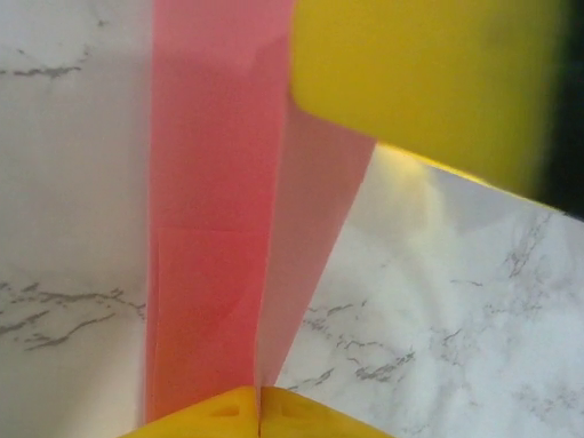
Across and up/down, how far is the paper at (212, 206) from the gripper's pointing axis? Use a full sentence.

The alignment correction needed for the paper at (212, 206) in the gripper's own frame is 1.0cm to the left and 4.0cm up.

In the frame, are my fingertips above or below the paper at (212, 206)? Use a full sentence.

In the frame, the fingertips are below the paper at (212, 206).

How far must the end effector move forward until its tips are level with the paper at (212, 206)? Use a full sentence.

The paper at (212, 206) lies ahead of the gripper tips, along the gripper axis, by 1.7cm.

